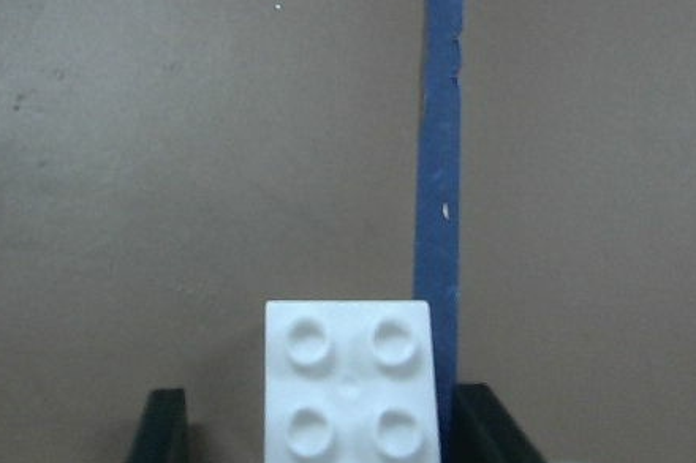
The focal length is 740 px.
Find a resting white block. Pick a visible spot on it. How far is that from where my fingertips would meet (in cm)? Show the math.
Where the fingertips would meet: at (316, 429), depth ≈ 16.0 cm
Resting white block: at (351, 413), depth ≈ 13.5 cm
Forward = object depth - fingertip depth = 13.5 - 16.0 = -2.5 cm
Right of the fingertips ≈ 0.5 cm
Down from the fingertips ≈ -1.2 cm
Straight-line distance = √(forward² + right² + down²) = √((-2.5)² + 0.5² + (-1.2)²) = 2.8 cm
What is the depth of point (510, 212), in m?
0.17
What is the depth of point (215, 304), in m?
0.16
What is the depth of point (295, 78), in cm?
18.4
